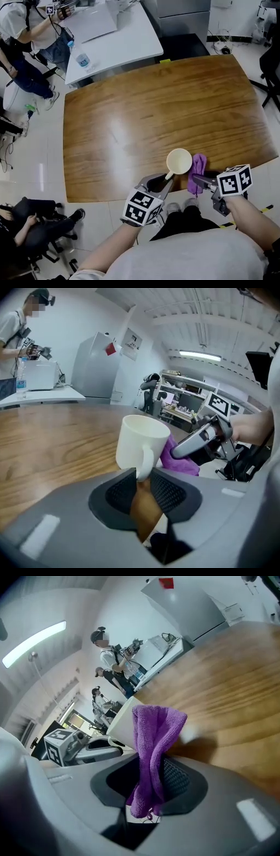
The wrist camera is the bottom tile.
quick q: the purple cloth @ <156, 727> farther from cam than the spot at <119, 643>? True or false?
False.
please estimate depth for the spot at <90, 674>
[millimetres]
It's roughly 2705 millimetres from the lens.
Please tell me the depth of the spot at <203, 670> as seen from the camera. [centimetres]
Looks like 17 centimetres.
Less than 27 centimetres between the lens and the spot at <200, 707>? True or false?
True.
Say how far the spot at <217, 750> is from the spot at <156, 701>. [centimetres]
Close to 25 centimetres.
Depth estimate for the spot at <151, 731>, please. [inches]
Maybe 4 inches.
